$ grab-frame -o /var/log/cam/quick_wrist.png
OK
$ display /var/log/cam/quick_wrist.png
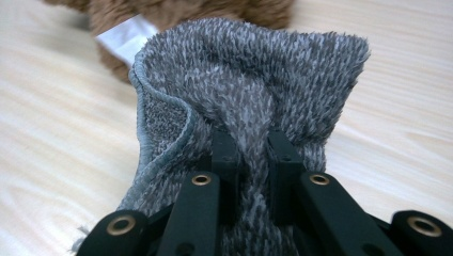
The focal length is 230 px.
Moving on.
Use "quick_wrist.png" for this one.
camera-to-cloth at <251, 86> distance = 115 mm.
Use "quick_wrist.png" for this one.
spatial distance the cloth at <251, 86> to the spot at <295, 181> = 55 mm.
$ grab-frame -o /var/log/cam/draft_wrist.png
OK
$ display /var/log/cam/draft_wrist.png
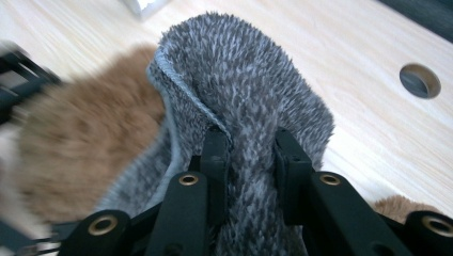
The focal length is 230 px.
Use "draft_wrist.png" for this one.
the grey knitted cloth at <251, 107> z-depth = 98 mm.
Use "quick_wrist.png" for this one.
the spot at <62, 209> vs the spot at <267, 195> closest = The spot at <267, 195>.
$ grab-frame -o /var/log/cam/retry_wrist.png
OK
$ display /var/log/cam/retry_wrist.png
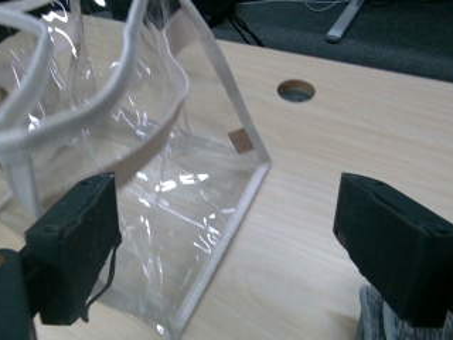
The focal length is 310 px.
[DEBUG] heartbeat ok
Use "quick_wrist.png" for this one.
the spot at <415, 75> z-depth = 252 mm.
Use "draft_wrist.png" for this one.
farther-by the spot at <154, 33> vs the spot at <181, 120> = 168 mm.
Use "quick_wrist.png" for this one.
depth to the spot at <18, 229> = 173 mm.
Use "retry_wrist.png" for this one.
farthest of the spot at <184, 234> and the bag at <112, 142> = The bag at <112, 142>.
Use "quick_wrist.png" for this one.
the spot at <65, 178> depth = 195 mm.
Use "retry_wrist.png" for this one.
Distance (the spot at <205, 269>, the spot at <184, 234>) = 41 mm.
